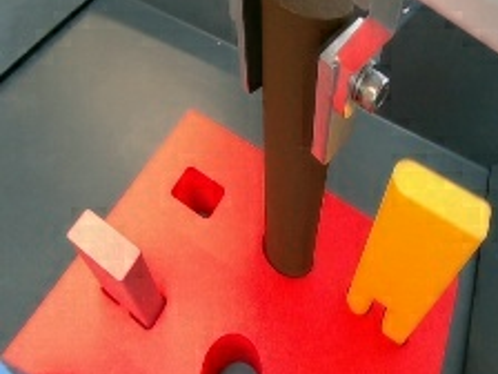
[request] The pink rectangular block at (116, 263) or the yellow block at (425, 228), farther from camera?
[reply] pink rectangular block
